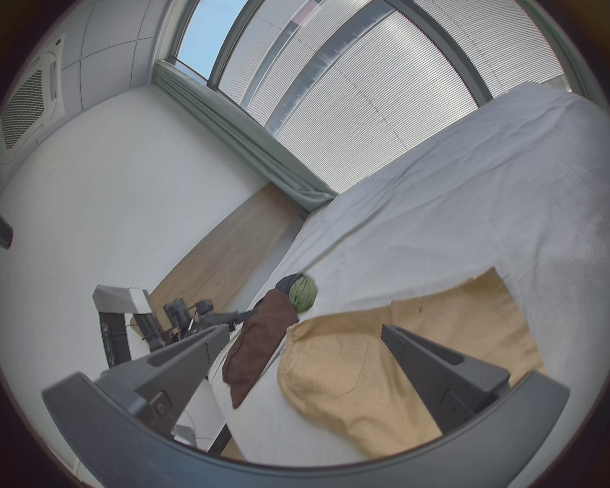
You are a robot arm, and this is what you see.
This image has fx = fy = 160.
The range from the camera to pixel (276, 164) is 124.4cm.
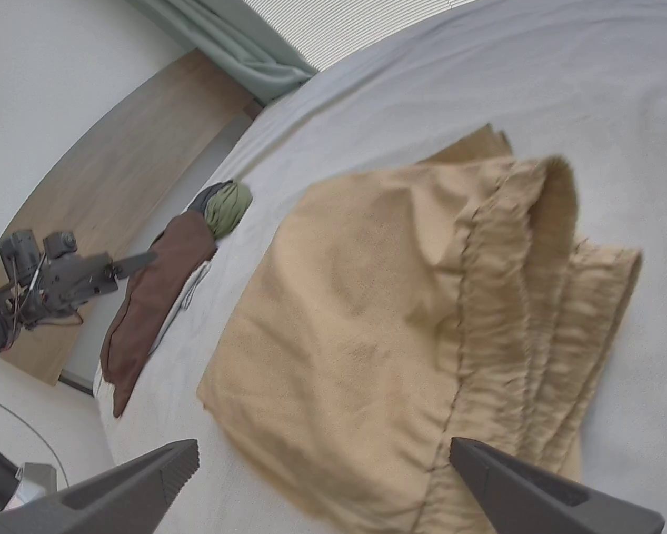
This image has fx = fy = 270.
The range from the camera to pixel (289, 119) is 72.7cm.
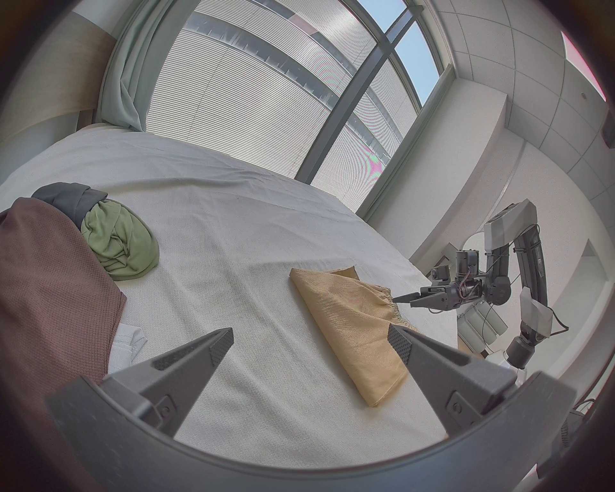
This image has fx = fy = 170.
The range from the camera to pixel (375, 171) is 177.4cm.
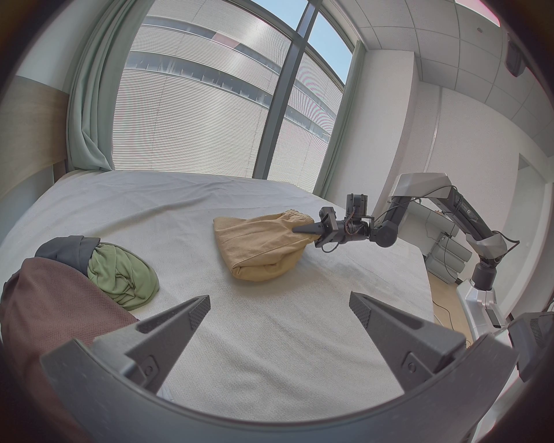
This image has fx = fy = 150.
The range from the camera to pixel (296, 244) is 31.2cm.
